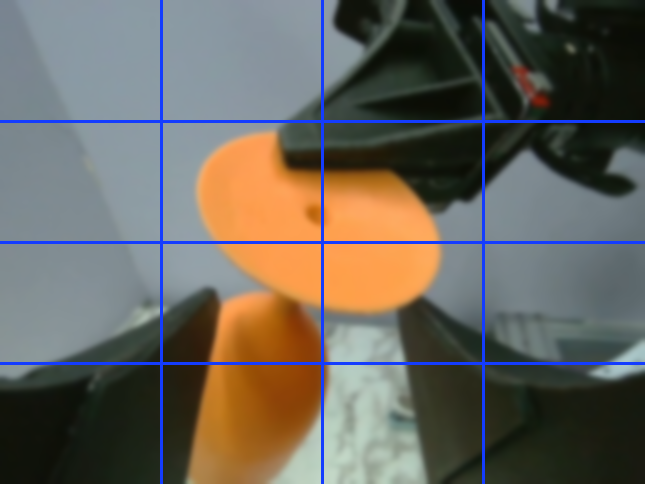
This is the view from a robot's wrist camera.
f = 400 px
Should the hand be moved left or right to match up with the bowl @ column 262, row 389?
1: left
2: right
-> 1: left
